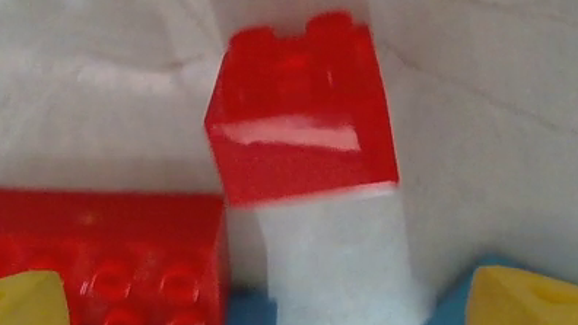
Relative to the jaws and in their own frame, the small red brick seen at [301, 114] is 0.2 inches to the right, 1.0 inches up and 0.6 inches forward.
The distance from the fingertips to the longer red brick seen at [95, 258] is 2.2 inches.
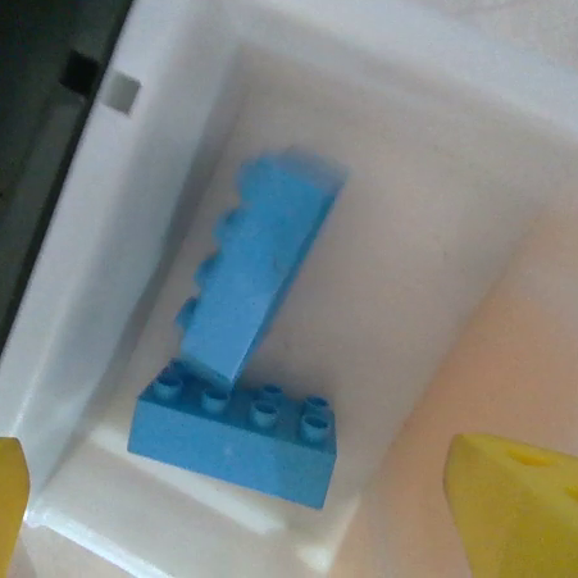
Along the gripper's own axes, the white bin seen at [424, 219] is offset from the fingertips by 2.4 inches to the right, 0.7 inches up and 3.3 inches forward.
